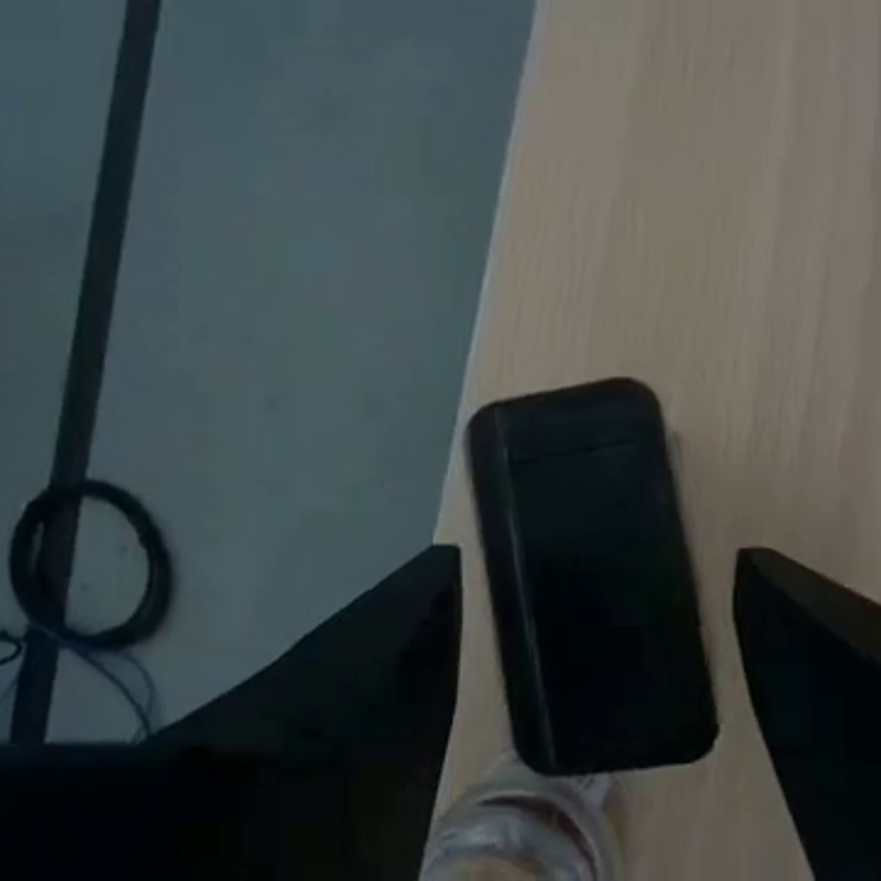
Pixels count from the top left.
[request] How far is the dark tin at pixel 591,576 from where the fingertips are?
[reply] 0.3 centimeters
